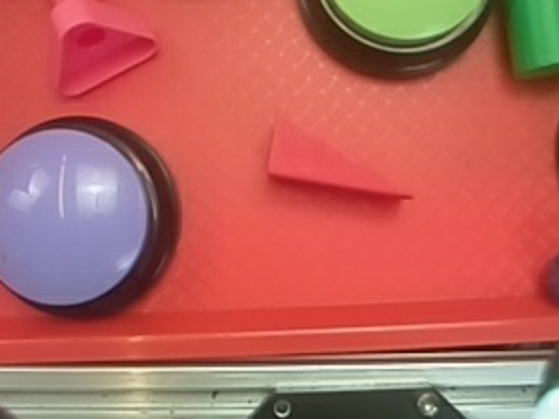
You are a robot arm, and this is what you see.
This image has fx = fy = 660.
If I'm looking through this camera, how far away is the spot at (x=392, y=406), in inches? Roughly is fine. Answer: Approximately 11in
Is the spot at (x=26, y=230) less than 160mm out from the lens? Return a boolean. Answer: False
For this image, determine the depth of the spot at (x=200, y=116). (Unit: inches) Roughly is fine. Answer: Approximately 12in
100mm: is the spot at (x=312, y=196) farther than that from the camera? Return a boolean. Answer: True
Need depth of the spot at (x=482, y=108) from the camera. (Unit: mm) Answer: Approximately 291mm
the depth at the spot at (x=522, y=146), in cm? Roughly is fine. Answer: Approximately 29cm
